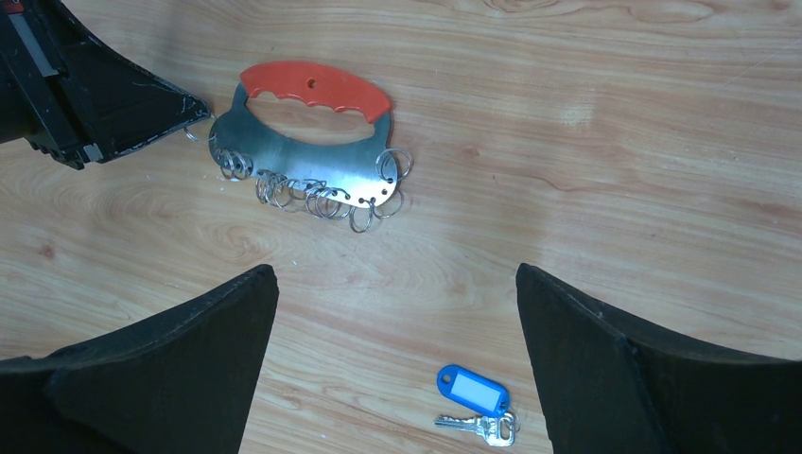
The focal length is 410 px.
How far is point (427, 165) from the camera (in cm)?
27.1
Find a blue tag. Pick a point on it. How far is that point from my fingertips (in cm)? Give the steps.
Where the fingertips would meet: at (380, 273), depth ~ 14.9 cm
Blue tag: at (477, 392), depth ~ 26.4 cm
Forward = object depth - fingertip depth = 26.4 - 14.9 = 11.5 cm
Right of the fingertips ~ 5.8 cm
Down from the fingertips ~ 9.2 cm
Straight-line distance = sqrt(forward**2 + right**2 + down**2) = sqrt(11.5**2 + 5.8**2 + 9.2**2) = 15.8 cm
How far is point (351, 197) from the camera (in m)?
0.283
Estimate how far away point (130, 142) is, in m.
0.256
